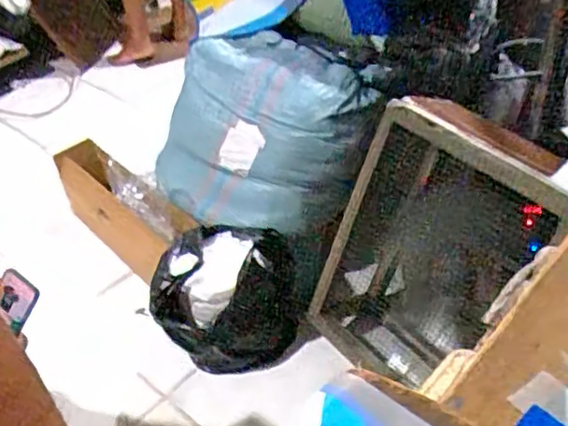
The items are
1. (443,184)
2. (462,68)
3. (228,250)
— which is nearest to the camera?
(443,184)

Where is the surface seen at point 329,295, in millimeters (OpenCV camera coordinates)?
(116, 212, 1621)

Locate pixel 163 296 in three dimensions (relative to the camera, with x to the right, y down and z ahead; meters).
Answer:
(-0.281, 0.194, 1.457)

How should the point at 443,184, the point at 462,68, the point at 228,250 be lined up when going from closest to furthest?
the point at 443,184 < the point at 228,250 < the point at 462,68

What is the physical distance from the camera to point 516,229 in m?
1.336

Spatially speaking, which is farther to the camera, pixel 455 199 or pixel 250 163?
pixel 250 163

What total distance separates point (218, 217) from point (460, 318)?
2.161ft

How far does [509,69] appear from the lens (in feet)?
6.494

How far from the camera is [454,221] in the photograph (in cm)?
139.5

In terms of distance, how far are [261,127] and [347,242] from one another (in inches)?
13.95

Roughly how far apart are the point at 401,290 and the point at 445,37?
0.745 meters

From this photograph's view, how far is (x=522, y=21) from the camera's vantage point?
1856 millimetres

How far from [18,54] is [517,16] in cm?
193.4

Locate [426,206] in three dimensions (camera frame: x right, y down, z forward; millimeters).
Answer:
(315, -13, 1411)

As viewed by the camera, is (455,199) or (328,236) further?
(328,236)

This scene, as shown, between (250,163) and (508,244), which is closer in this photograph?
(508,244)

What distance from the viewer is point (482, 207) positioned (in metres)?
1.333

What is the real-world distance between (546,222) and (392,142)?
0.347m

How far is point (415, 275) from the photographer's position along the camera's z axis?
4.999 ft

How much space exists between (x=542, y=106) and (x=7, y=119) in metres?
1.961

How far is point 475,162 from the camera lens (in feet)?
3.978

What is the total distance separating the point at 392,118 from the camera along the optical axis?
4.325 feet

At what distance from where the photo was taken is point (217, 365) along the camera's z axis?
1547 millimetres
